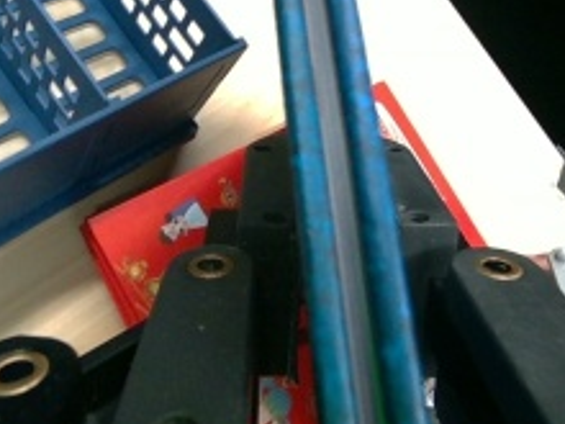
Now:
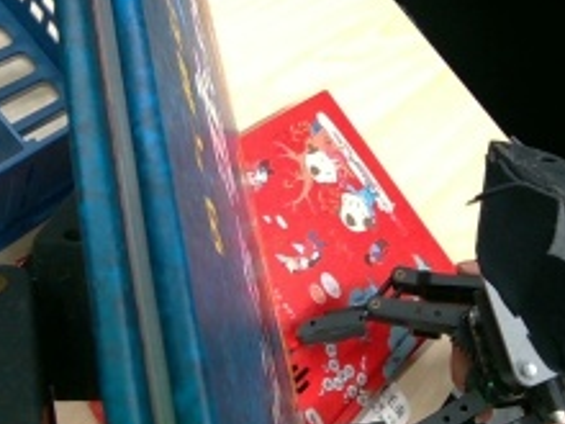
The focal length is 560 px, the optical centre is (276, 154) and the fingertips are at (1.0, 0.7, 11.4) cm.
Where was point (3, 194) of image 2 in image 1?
[80, 151]
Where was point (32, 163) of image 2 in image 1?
[113, 121]
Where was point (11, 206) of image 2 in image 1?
[83, 166]
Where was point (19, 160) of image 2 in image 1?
[103, 116]
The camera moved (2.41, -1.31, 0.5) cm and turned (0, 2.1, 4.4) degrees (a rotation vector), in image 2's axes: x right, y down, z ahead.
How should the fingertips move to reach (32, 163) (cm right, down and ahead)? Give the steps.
Same point in image 1: (113, 121)
Lens distortion: small
Corrected for the turn = (113, 121) rotated by (0, -2.1, -4.4) degrees = (88, 134)
Shift in x = 88 - 32 = 56 px
Pixels from centre = 88 - 276 = -188 px
Depth = (focal length · move right - pixels from centre · move ahead) / shift = (560 · 2.41 - (-188) · 0.5) / 56 = (1349.6 - (-94)) / 56 = 1443.6 / 56 = 25.8 cm
Right of the camera = (x - centre x) · depth / focal length = (32 - 276) · 25.8 / 560 = -11.2 cm
Down from the camera = (y - centre y) · depth / focal length = (163 - 154) · 25.8 / 560 = 0.4 cm
Offset = (right, down, depth) - fingertips = (-11.2, 0.4, 25.8) - (1.0, 0.7, 11.4) = (-12.2, -0.3, 14.4) cm
Is that point where the fingertips would close? no
